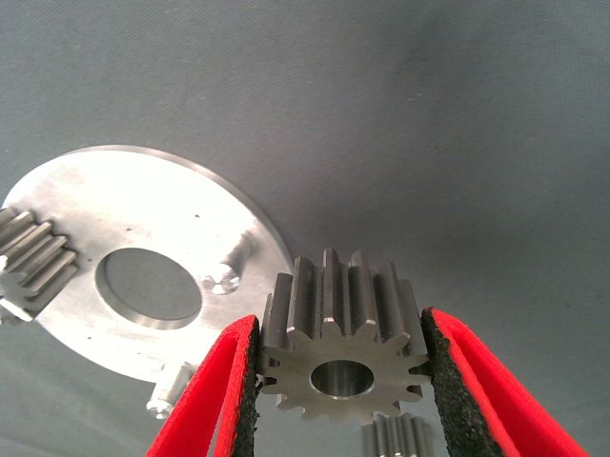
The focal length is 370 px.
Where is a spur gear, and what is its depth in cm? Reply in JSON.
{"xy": [344, 351], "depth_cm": 8.2}
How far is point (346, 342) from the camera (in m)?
0.080
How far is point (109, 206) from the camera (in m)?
0.146
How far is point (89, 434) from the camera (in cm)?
24.9
